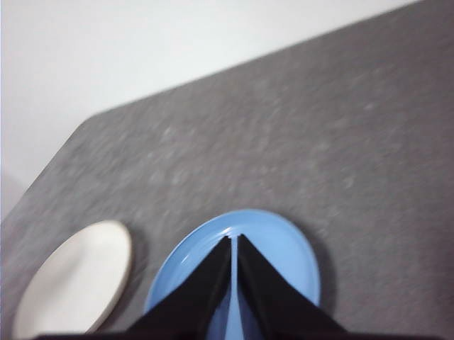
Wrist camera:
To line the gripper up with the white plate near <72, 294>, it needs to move 23.1 cm left.
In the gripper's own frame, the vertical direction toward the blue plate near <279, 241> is down.
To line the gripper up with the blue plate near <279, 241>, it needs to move 5.2 cm right.
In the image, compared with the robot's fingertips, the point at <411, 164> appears higher.
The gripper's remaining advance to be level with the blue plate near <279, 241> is 19.9 cm.
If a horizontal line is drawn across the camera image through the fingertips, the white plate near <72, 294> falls below it.
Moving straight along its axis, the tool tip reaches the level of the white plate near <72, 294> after 26.1 cm.
